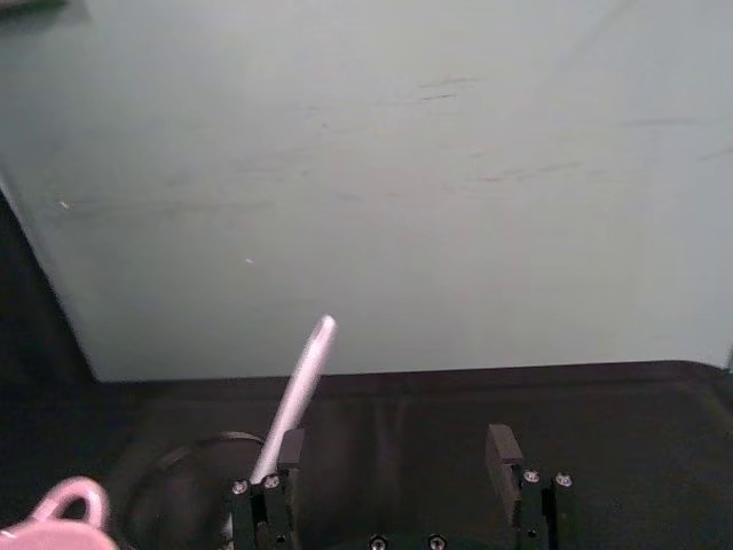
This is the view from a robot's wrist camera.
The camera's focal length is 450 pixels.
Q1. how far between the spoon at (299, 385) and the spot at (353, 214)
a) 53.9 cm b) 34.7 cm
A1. a

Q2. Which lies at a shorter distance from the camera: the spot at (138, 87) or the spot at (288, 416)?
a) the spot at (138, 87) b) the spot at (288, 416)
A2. b

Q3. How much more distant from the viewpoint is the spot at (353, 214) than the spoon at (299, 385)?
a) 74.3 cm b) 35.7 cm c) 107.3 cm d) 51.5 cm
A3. d

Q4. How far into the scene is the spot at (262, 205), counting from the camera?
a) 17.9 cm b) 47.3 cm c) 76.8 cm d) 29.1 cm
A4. c

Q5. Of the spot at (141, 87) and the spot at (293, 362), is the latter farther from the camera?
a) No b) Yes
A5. b

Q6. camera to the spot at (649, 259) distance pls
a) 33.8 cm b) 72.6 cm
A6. b

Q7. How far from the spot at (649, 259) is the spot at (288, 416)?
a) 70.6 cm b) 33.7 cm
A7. a

